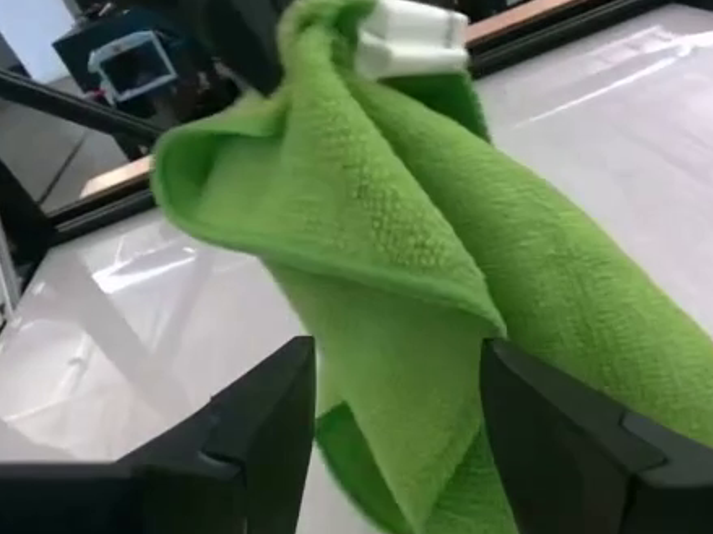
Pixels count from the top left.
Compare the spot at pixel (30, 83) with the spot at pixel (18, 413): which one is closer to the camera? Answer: the spot at pixel (18, 413)
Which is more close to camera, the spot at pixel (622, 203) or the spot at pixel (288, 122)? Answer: the spot at pixel (288, 122)
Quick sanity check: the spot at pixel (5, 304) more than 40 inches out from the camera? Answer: no
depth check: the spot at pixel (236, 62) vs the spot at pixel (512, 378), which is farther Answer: the spot at pixel (236, 62)
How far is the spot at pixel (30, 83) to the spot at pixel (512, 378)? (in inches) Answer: 21.2 inches
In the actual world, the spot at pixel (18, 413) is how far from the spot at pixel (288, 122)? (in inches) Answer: 13.9 inches
